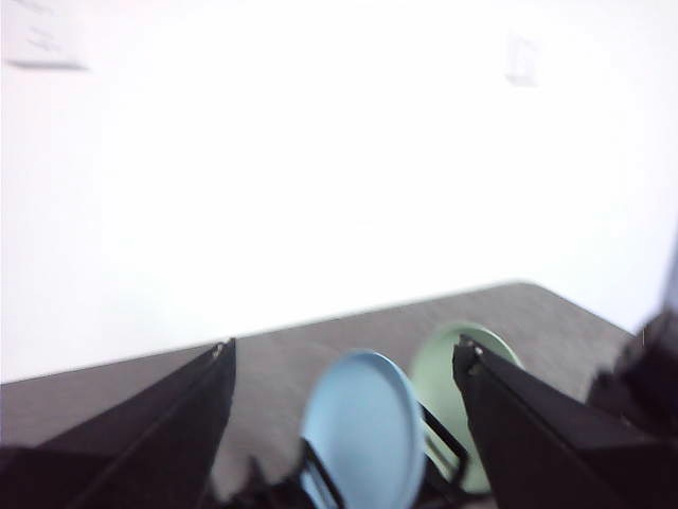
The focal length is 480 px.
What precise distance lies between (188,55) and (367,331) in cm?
57.3

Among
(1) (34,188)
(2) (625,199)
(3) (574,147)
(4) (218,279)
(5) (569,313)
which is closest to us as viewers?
(1) (34,188)

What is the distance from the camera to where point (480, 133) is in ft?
3.283

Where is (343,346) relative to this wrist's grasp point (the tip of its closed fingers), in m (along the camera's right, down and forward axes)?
(-0.006, 0.144, 0.766)

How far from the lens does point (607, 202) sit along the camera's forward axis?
1223mm

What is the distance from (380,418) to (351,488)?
8.4 cm

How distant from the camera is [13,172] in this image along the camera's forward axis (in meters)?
0.687

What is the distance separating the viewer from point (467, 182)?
40.62 inches

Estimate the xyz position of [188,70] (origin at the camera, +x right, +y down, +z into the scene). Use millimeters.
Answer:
(-242, -282, 738)

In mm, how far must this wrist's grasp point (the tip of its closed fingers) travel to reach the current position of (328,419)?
503

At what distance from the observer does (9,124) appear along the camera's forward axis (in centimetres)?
66.6

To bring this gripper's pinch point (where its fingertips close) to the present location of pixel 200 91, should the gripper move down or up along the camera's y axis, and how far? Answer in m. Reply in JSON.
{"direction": "up", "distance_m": 0.283}

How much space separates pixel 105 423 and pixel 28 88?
743mm

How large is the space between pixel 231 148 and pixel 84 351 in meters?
0.420

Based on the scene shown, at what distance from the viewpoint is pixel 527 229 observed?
1146 mm

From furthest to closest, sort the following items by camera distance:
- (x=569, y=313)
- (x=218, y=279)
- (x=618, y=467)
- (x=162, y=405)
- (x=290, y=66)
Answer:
(x=569, y=313) → (x=218, y=279) → (x=290, y=66) → (x=162, y=405) → (x=618, y=467)

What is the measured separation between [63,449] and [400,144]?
909 mm

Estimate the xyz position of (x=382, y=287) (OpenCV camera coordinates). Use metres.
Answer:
(0.078, 0.071, 1.040)

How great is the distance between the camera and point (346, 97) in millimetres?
859

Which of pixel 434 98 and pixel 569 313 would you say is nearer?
pixel 434 98

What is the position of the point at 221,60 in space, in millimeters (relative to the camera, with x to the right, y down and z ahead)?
(-195, -303, 754)

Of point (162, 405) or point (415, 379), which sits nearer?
point (162, 405)

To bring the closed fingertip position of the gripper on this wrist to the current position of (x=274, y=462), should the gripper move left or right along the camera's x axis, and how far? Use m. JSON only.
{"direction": "left", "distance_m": 0.096}

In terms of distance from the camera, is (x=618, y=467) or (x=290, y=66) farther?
(x=290, y=66)

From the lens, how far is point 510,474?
0.327 ft

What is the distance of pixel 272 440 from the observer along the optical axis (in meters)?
0.679

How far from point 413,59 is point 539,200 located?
471 millimetres
